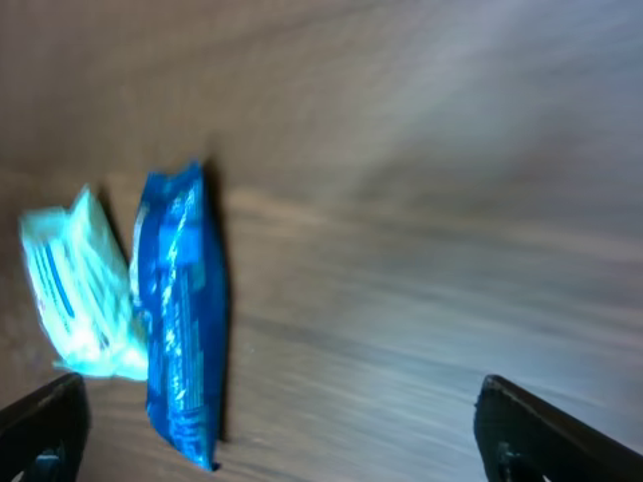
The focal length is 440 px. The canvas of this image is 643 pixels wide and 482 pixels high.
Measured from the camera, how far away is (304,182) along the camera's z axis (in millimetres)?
210

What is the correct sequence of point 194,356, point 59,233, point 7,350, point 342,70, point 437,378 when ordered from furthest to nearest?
point 7,350, point 59,233, point 194,356, point 437,378, point 342,70

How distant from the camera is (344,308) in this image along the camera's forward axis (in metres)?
0.22

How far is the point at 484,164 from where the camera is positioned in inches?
7.00

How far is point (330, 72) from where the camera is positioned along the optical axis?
191 millimetres

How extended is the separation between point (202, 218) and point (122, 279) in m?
0.09

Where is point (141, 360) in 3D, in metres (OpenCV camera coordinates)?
(-0.117, 0.078, 0.272)

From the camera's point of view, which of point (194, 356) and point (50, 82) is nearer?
point (194, 356)

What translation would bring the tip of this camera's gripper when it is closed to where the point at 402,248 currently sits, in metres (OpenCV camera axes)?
(0.045, -0.031, 0.105)

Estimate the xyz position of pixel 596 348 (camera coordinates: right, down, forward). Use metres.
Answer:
(0.107, 0.042, 0.180)

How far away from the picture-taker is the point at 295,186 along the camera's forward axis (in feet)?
0.70

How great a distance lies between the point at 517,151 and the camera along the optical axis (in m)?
0.17

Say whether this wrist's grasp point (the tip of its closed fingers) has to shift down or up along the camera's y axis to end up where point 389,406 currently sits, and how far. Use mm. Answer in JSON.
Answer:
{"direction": "down", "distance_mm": 50}

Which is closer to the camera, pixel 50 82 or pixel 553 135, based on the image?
pixel 553 135

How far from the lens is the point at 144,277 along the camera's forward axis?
22.4cm

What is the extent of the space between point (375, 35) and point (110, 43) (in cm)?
15.4

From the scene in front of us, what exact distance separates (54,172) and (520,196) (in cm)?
28.4

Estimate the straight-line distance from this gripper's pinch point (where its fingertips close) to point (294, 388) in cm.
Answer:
16.1

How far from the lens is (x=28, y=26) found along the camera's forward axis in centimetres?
25.6

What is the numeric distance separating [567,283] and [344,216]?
0.307 feet

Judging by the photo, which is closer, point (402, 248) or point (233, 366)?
point (402, 248)

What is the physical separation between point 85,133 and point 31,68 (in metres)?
0.06

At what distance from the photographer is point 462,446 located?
0.21 metres

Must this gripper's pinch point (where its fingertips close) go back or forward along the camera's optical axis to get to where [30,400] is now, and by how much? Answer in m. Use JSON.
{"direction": "back", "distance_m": 0.022}

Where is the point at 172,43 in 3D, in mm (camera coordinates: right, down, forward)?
(-78, -103, 218)

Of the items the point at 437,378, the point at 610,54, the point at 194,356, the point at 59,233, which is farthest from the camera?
the point at 59,233

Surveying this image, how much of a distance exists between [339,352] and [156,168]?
14.7cm
